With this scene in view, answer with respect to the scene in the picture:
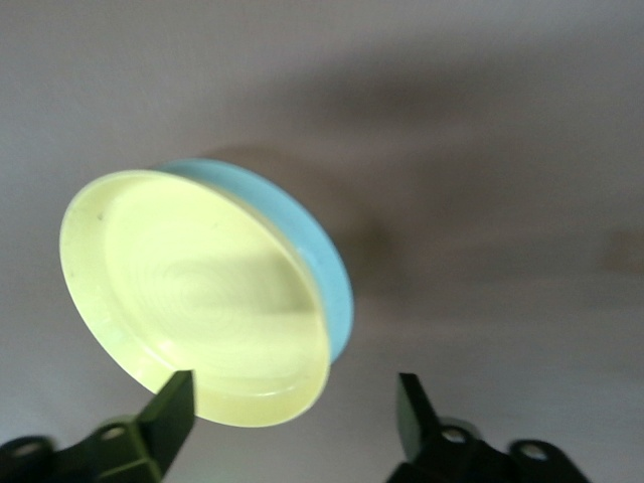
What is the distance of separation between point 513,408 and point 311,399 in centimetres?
12.7

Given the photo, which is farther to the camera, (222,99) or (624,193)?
(222,99)

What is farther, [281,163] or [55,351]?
[55,351]

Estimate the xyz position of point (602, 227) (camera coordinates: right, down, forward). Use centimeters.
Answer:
(12.9, -0.7, 17.9)

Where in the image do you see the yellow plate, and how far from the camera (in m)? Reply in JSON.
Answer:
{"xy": [191, 291], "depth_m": 0.246}

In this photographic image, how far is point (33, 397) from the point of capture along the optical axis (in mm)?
475

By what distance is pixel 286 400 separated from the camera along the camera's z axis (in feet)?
0.827

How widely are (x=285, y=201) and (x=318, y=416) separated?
0.196m

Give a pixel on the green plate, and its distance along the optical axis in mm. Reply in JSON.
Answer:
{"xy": [317, 247], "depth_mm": 205}

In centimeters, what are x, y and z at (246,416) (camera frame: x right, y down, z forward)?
(-5.4, 11.8, 26.4)

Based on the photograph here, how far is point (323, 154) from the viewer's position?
0.209 m

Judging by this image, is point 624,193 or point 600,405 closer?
point 624,193

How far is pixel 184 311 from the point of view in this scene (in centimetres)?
25.8

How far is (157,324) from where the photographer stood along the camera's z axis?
273 millimetres

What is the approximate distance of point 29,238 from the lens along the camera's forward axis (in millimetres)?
331

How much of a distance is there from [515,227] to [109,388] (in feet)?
1.358

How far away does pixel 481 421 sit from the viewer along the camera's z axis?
256mm

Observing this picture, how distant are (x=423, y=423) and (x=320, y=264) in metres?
0.104

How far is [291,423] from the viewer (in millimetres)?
328
